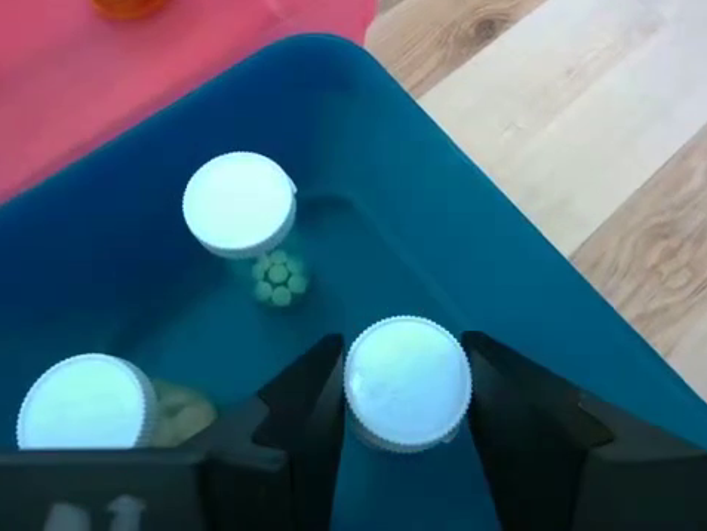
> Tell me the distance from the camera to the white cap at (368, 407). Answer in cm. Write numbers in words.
Nine centimetres.
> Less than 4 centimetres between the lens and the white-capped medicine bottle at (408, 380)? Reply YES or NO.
NO.
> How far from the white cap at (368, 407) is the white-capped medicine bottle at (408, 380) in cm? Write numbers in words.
One centimetre.
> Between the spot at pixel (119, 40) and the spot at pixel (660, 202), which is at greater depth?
The spot at pixel (119, 40).
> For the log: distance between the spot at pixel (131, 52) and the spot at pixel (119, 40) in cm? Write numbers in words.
One centimetre.
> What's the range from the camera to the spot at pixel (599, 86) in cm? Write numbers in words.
Twenty centimetres.
